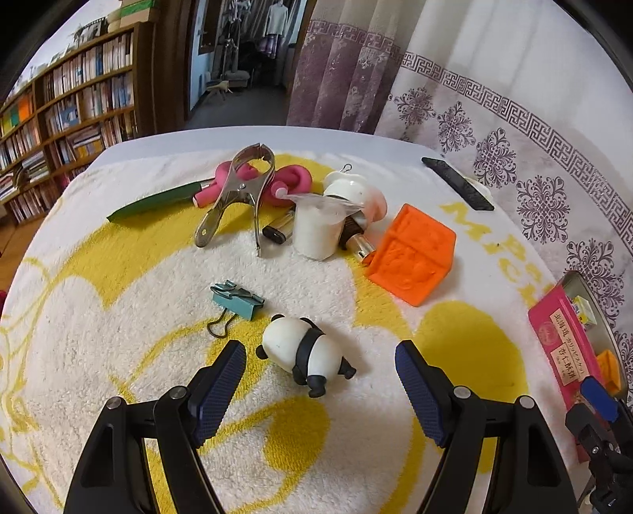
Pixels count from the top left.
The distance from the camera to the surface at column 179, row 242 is 18.2 centimeters.
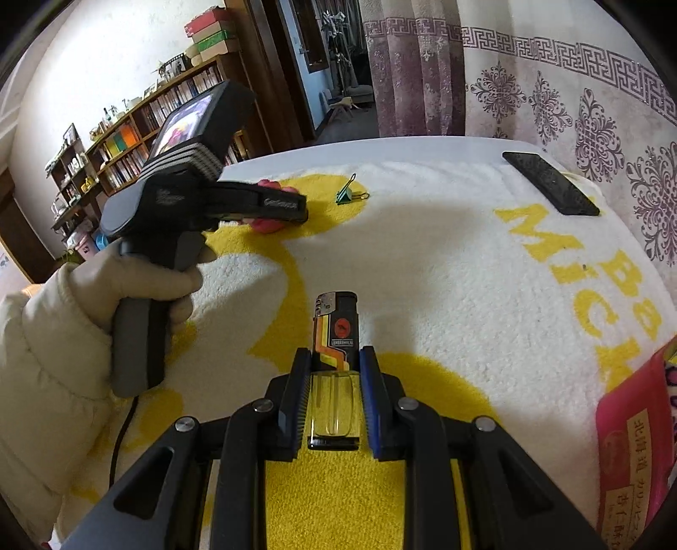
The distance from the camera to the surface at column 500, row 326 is 13.6 centimeters.
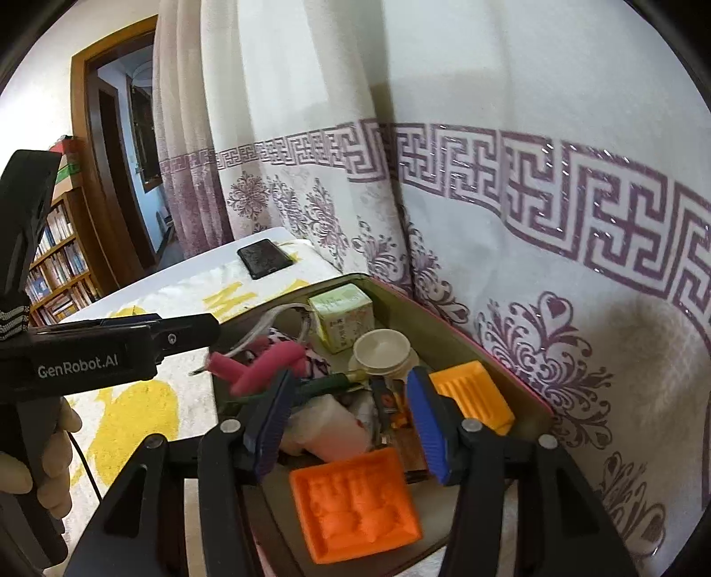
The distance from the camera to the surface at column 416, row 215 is 20.1 centimeters.
